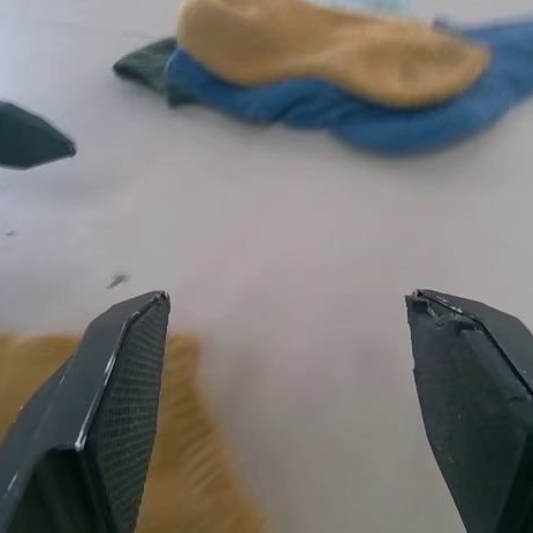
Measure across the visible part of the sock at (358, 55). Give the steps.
Actual size ≈ 17.7 cm
Endpoints: (179, 23), (476, 77)
Size in pixels = √((476 − 179)² + (77 − 23)²) = 302 px
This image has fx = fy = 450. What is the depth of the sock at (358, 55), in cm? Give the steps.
Depth = focal length × actual size ÷ size in pixels = 450 × 17.7 ÷ 302 = 26.4 cm
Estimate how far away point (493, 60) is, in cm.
28.9
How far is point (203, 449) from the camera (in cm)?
12.5
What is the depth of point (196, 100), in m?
0.325
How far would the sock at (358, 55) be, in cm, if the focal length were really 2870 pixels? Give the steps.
Depth = focal length × actual size ÷ size in pixels = 2870 × 17.7 ÷ 302 = 168.2 cm
